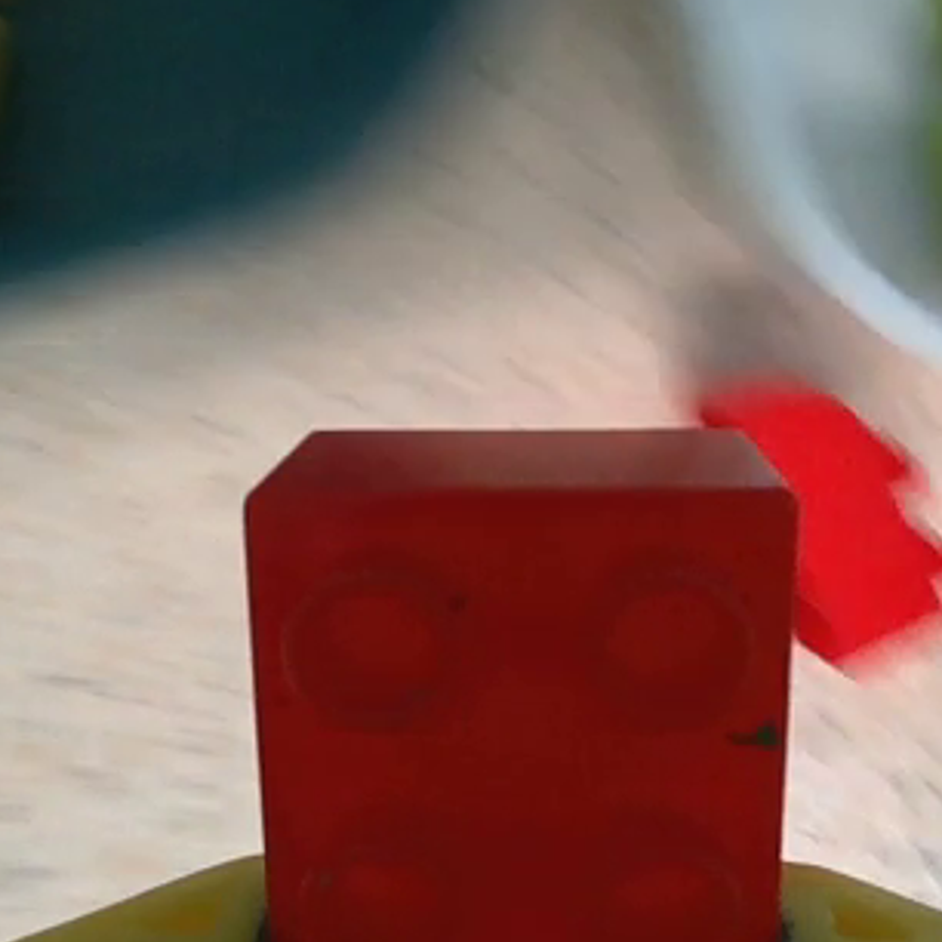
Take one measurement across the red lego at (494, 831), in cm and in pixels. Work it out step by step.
True span ≈ 2.9 cm
Endpoints: (266, 831), (780, 831)
Span in the image = 780 - 266 = 514 px
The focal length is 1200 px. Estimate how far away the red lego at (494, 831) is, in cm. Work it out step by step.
Distance = focal length · true span / span in the image = 1200 · 2.9 / 514 = 6.8 cm
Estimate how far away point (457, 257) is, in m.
0.204
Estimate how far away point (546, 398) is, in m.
0.207
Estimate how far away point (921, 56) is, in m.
0.203
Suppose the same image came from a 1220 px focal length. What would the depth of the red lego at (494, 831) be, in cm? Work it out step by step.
Distance = focal length · true span / span in the image = 1220 · 2.9 / 514 = 6.9 cm
